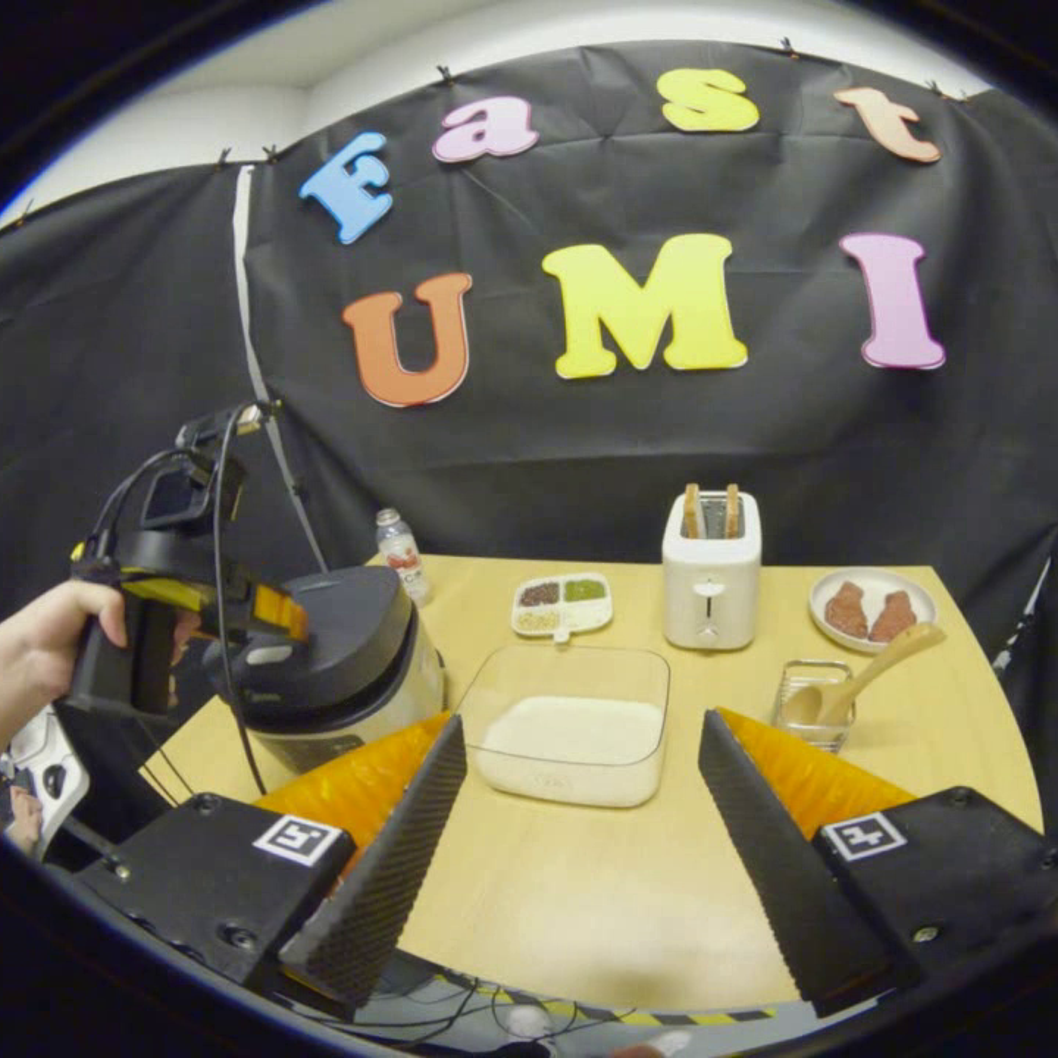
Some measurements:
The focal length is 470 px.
What's the grasp width for the white toaster? No need to be exact. Reply in plain English. Answer: The breadth of the white toaster is about 12 cm.
When you look at this picture and think about how far things are from the camera, which would you say is nearer, the small bottle or the wooden spoon at pixel (819, 703)? Reply in plain English. Answer: In this photo, of the small bottle and the wooden spoon at pixel (819, 703), the one closer to the camera is the wooden spoon.
What depth does the camera see the white toaster at? No need to be exact. Reply in plain English. Answer: The white toaster is at a depth of 56 cm.
